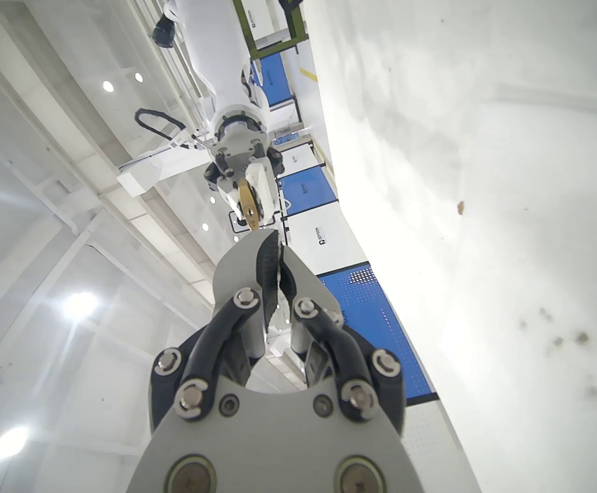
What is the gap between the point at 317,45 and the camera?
1.571ft

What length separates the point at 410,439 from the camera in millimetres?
1611

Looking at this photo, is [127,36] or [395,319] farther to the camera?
[127,36]

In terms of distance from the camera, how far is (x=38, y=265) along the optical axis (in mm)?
2203

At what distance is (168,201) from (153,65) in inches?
100.23

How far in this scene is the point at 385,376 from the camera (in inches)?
2.75

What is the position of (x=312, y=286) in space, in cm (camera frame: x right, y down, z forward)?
(1.4, 1.7, 10.3)

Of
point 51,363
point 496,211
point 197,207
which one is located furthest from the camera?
point 197,207

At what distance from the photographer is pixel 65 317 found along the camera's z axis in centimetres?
230.1

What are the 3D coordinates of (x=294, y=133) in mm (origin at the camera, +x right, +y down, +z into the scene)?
(295, -2950, 5611)

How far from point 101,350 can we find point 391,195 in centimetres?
344.7

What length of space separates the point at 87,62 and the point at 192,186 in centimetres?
253.9

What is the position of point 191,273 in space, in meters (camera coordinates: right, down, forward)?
(-1.698, 0.443, 4.144)

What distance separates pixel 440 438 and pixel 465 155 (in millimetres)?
2301

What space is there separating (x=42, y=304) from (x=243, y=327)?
327.0cm

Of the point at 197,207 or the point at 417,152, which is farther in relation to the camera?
the point at 197,207

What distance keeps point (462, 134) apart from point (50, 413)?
3446 mm

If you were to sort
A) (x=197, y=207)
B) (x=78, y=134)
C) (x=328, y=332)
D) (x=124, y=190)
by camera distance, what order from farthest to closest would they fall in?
(x=197, y=207) > (x=124, y=190) > (x=78, y=134) > (x=328, y=332)

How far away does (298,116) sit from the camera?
5.591 meters

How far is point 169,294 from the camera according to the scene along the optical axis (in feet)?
11.936

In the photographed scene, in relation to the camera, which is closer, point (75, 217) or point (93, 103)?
point (75, 217)

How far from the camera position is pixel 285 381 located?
524.9cm

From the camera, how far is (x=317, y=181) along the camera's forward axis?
4.422 meters
